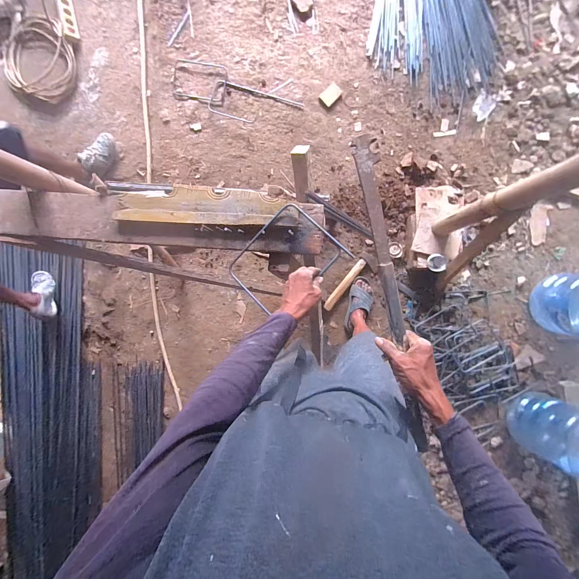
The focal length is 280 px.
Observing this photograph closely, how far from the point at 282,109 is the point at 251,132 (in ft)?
0.629

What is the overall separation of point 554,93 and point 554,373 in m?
1.402

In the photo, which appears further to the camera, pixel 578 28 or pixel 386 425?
pixel 578 28

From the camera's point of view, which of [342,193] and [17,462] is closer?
[342,193]

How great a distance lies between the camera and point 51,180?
0.745 meters

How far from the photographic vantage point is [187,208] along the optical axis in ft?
2.213

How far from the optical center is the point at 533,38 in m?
1.399

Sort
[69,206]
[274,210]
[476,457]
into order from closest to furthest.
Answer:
[476,457] → [274,210] → [69,206]

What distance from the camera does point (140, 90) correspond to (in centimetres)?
147.5

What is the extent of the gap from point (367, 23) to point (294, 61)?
41.6 cm

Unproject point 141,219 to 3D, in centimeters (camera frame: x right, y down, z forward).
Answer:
(-36.6, -17.3, 68.9)

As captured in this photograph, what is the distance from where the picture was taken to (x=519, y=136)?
1.398 meters

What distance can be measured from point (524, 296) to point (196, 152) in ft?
6.064

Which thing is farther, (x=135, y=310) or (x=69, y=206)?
(x=135, y=310)

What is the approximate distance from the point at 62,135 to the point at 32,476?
2.230m

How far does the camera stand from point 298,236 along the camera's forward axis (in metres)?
0.659

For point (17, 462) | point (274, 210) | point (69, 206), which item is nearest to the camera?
point (274, 210)

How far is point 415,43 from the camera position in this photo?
1.388m

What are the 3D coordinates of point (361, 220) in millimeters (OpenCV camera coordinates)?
(362, -349, 1415)

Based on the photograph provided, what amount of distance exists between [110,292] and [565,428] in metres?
2.323

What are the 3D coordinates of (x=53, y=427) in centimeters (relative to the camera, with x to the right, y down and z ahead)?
(-166.0, 96.5, 197.0)

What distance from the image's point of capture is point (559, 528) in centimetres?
155.9

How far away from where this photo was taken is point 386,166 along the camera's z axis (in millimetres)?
1408
